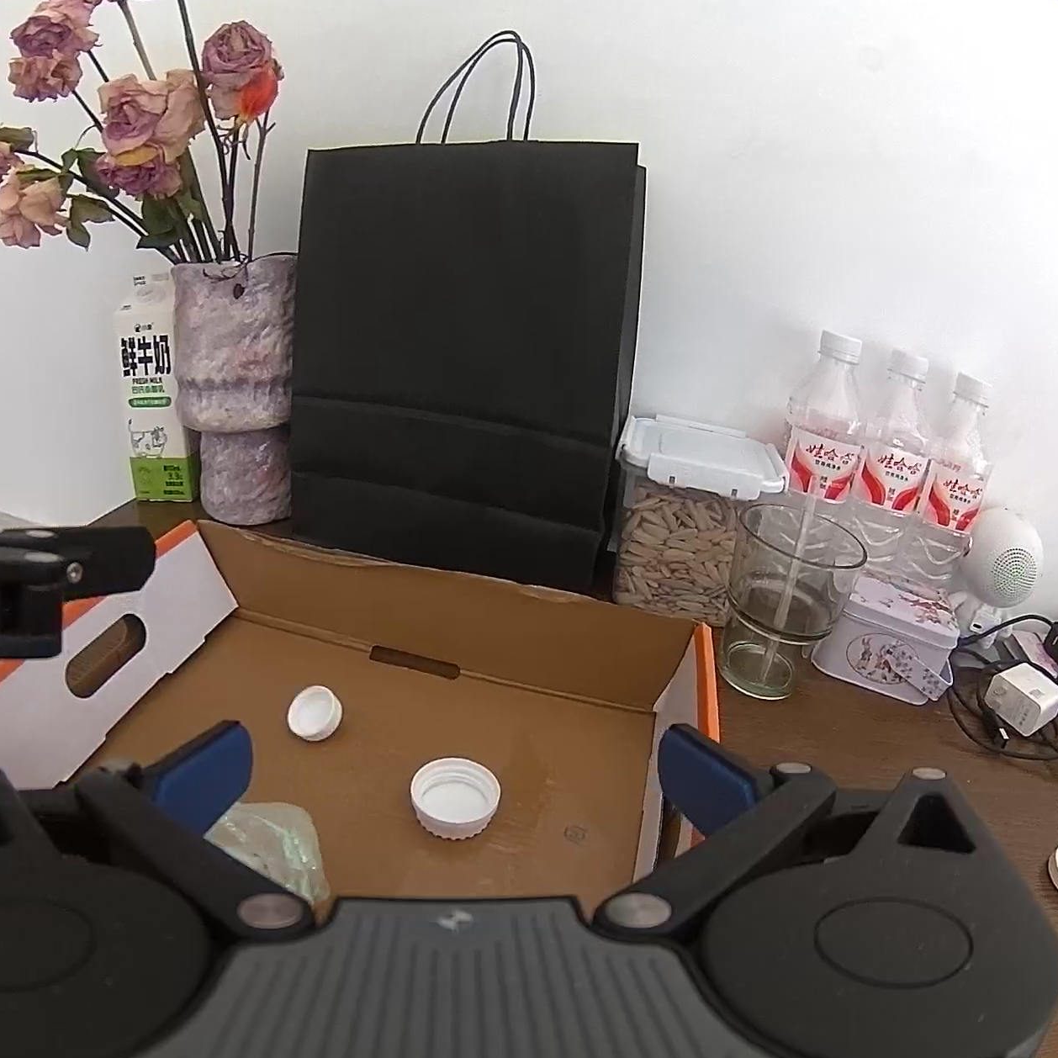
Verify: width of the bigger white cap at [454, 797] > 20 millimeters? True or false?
True

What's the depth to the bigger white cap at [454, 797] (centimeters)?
Approximately 28.1 centimeters

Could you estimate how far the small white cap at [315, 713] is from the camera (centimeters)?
Approximately 33.4 centimeters

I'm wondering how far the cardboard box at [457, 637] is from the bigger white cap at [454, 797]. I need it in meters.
Approximately 0.112 meters

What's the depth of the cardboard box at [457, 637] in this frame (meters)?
Approximately 0.370 meters

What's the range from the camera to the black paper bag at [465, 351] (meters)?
Approximately 0.407 meters

